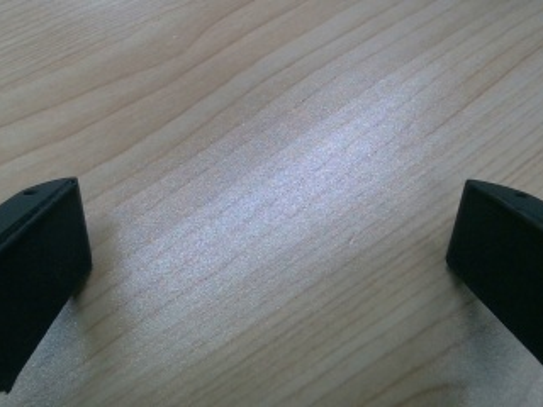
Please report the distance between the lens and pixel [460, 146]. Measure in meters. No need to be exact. 0.12m.
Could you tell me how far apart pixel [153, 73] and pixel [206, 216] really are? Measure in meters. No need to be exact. 0.05m.
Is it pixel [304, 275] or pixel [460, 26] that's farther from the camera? Pixel [460, 26].
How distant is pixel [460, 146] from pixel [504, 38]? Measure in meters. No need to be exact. 0.05m.
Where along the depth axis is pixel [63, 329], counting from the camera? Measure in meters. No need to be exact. 0.09m.
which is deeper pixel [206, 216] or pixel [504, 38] Pixel [504, 38].
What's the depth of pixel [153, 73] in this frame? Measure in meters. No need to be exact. 0.12m.
